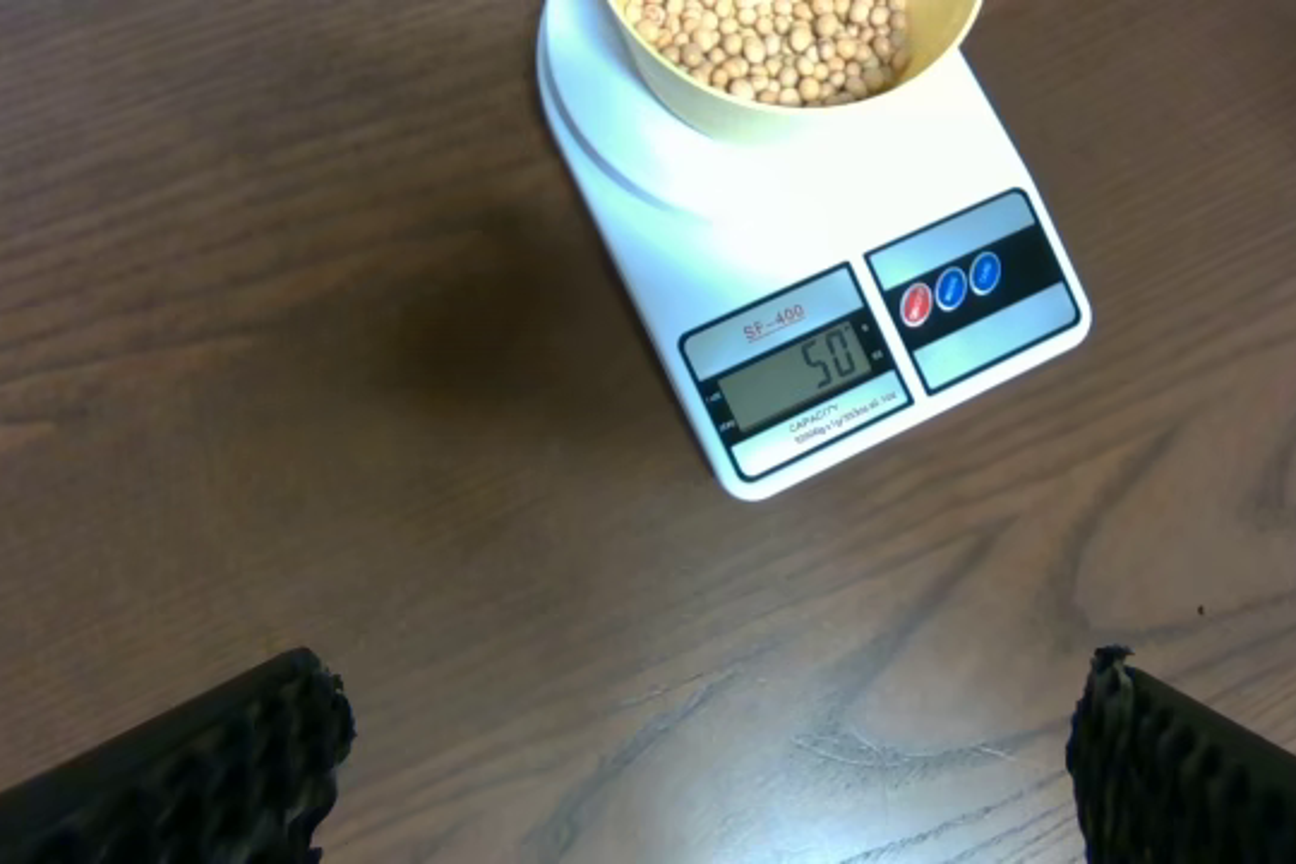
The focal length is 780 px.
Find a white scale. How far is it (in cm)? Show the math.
Position in the image: (843, 262)
Opposite edges: (617, 268), (982, 96)
Size in the image = √((982 − 617)² + (268 − 96)²) = 403 px
Physical size ≈ 15.0 cm
Depth = focal length × physical size / size in the image = 780 × 15.0 / 403 = 29.0 cm
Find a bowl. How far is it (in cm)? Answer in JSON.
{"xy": [730, 118], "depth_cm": 22.7}
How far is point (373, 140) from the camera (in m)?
0.290
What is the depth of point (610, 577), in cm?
27.0
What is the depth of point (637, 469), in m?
0.278
